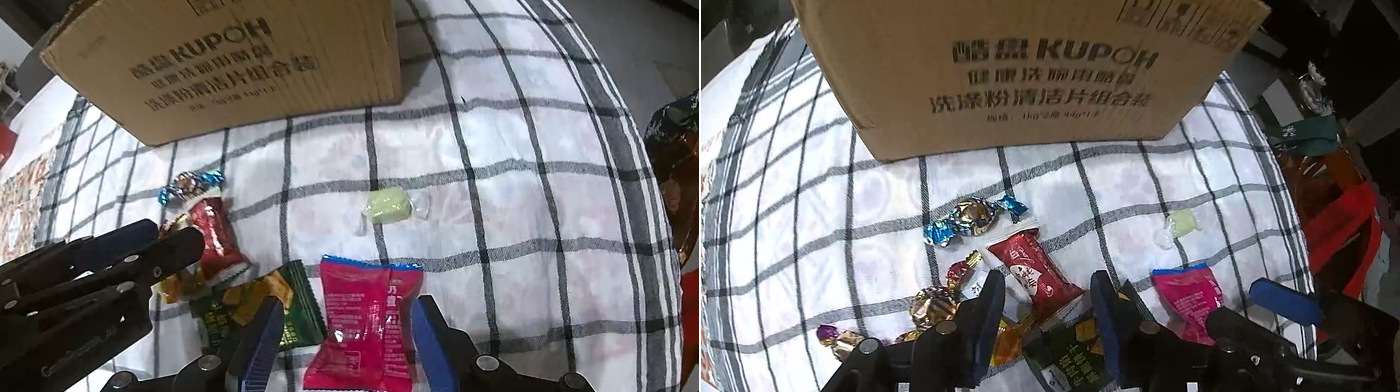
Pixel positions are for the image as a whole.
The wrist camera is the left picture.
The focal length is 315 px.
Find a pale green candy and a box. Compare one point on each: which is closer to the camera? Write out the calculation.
Pale green candy: pixel (389, 206), depth ≈ 18.3 cm
Box: pixel (252, 35), depth ≈ 14.2 cm
Compare the depths: 14.2 < 18.3
Closer: box
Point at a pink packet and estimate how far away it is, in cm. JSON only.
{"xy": [367, 326], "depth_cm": 14.7}
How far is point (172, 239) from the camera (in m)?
0.14
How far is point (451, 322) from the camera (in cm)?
16.1
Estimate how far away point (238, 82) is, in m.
0.18
